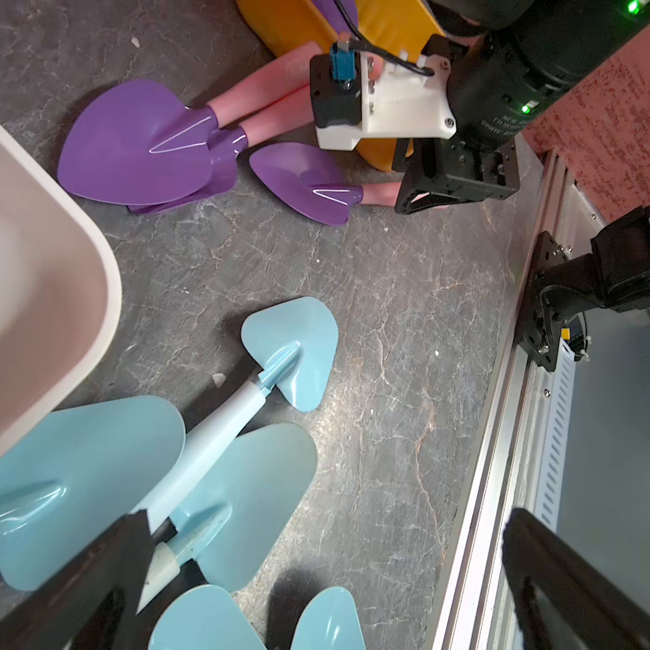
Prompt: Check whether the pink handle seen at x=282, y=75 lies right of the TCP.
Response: Nope.

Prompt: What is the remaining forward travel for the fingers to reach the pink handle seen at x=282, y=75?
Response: About 26.8 centimetres.

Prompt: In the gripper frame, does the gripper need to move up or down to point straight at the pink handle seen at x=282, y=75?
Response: Up.

